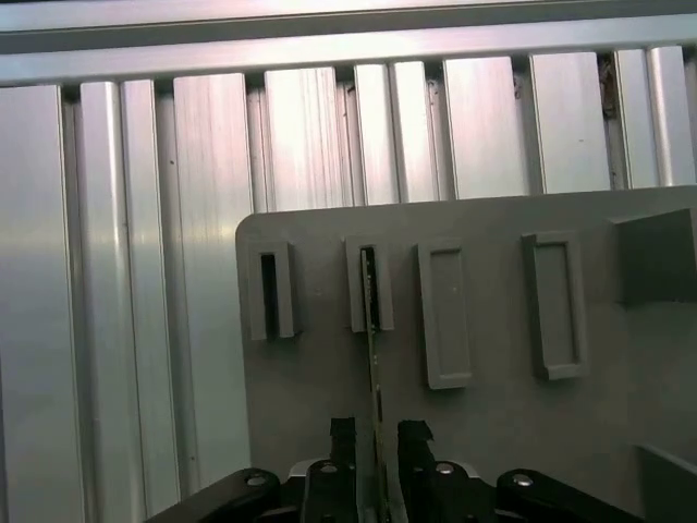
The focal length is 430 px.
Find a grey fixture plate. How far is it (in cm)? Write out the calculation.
Pixel: (621, 389)
Edge pixels: (465, 201), (480, 471)
Apparent size = √((480 - 465)² + (471 - 201)²) = 270 px
Physical size ≈ 11.3 cm
Depth = focal length × physical size / apparent size = 430 × 11.3 / 270 = 18.0 cm
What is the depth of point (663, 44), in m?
0.195
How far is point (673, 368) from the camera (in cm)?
18.2
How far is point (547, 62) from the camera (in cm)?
19.3
